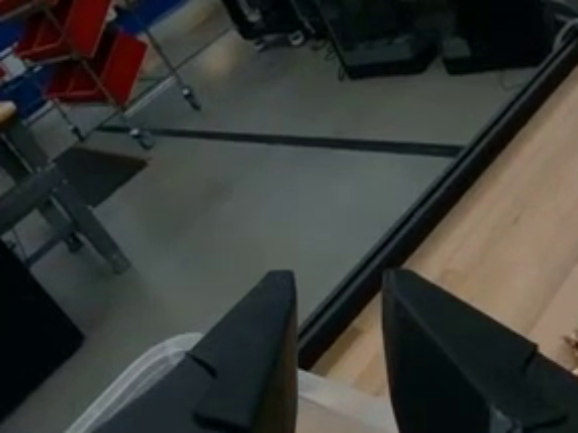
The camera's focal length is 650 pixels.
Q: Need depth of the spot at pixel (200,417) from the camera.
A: 0.061 m
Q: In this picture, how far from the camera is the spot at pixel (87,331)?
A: 2.551 m
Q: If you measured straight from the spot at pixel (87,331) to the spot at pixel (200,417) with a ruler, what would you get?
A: 2.644 m
